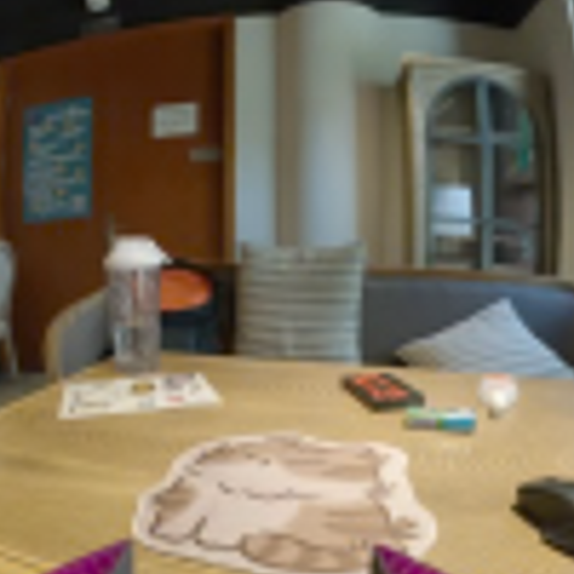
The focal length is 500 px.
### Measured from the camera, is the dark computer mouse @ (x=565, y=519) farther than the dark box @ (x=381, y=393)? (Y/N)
N

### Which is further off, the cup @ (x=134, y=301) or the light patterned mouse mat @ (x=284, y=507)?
The cup, by depth.

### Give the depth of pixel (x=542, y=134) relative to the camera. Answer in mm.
The camera is 2437 millimetres from pixel (x=542, y=134).

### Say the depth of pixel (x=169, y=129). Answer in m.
Pixel (x=169, y=129) sits about 3.197 metres away.

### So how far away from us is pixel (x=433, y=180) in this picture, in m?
Around 2.592 metres.

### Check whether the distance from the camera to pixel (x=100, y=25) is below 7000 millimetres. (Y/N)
Y

